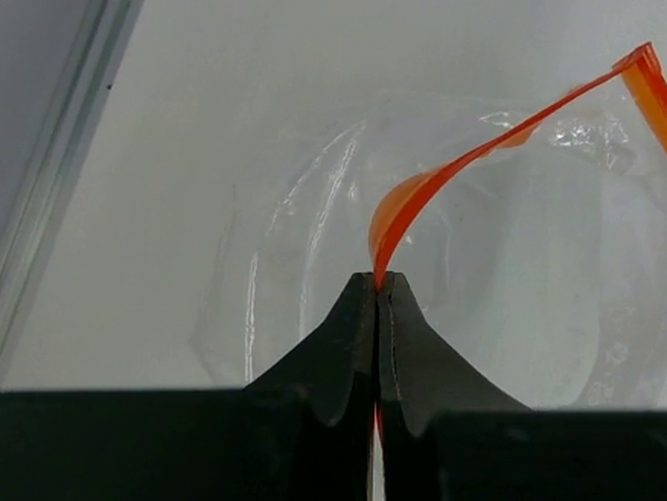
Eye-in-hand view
Question: Checking: how far is point (229, 201) from my camera right now (inches)?
Answer: Point (229, 201) sits 16.1 inches from the camera.

Question: Point (471, 181) closer than 6 inches to the lens? Answer yes or no.
Answer: No.

Question: Please compare point (582, 387) and point (462, 381) and say which is nearer to the camera.
Answer: Between point (582, 387) and point (462, 381), the one more in the foreground is point (462, 381).

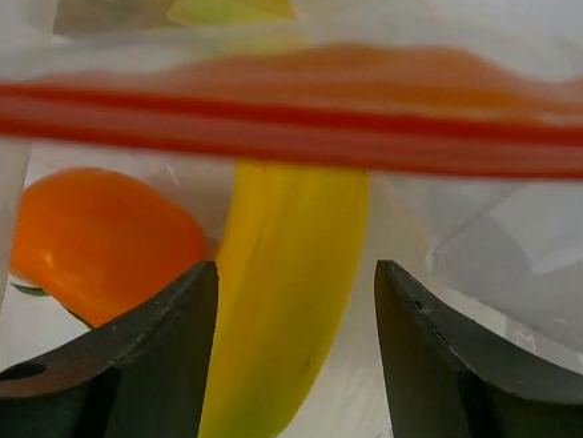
Question: Checking: how far is point (494, 354) from my camera right now (inches)?
Answer: Point (494, 354) sits 3.3 inches from the camera.

Question: Point (365, 245) closer than 20 inches to the lens? Answer yes or no.
Answer: Yes.

Question: Please compare point (498, 169) and point (117, 109) and say which is nearer to the camera.
Answer: Between point (498, 169) and point (117, 109), the one more in the foreground is point (498, 169).

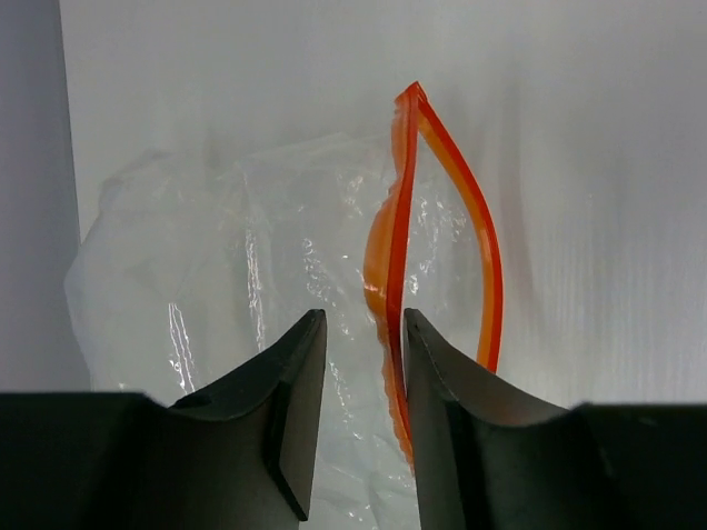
Question: Checking: how far is point (211, 327) from my camera right now (inches)?
Answer: Point (211, 327) sits 14.5 inches from the camera.

Question: Point (153, 93) closer than 10 inches to the lens? Answer yes or no.
Answer: No.

Question: Please compare point (217, 177) and point (464, 83) and say which is nearer to the camera.
Answer: Between point (217, 177) and point (464, 83), the one more in the foreground is point (464, 83).

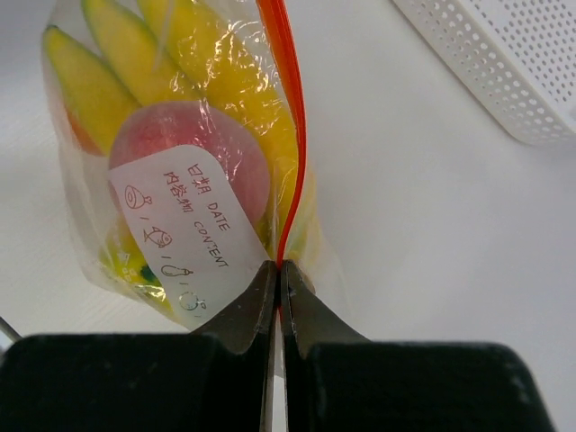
Question: Checking: how far is point (211, 167) from my camera right now (inches)?
Answer: Point (211, 167) sits 5.4 inches from the camera.

Question: Point (406, 131) closer than 40 inches to the lens? Answer yes or no.
Answer: Yes.

Question: Please compare point (569, 119) and point (146, 280) and say which is nearer to the camera.
Answer: Between point (569, 119) and point (146, 280), the one more in the foreground is point (146, 280).

